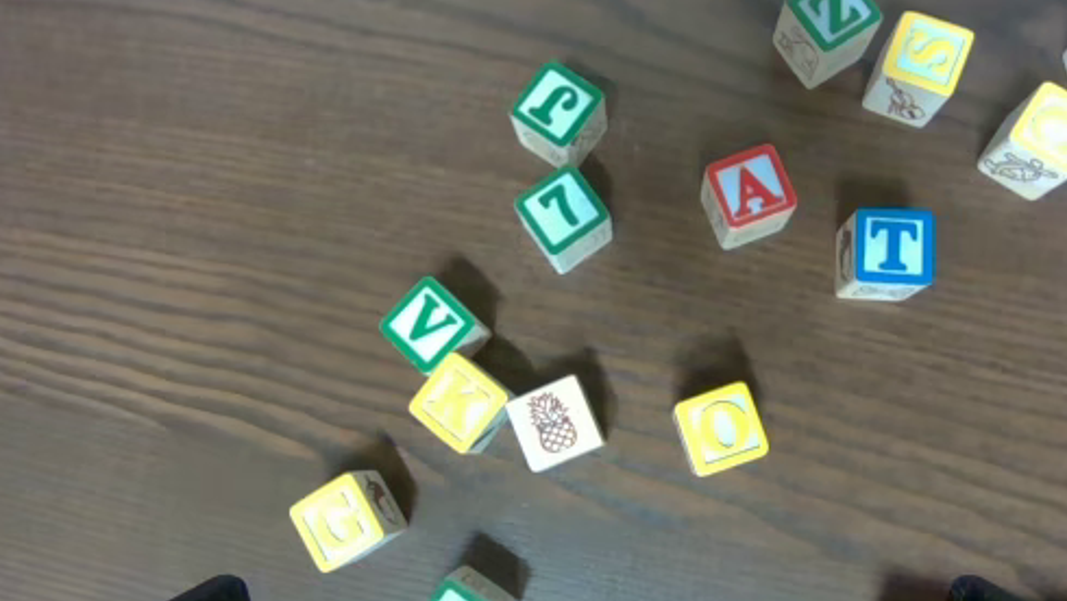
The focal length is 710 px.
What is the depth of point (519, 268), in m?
0.319
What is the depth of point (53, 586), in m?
0.318
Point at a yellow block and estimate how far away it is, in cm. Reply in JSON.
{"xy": [928, 42], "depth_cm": 28.6}
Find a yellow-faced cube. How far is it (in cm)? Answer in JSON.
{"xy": [717, 419], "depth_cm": 27.5}
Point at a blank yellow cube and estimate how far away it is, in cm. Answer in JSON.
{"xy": [349, 519], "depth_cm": 28.0}
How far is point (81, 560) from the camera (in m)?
0.319
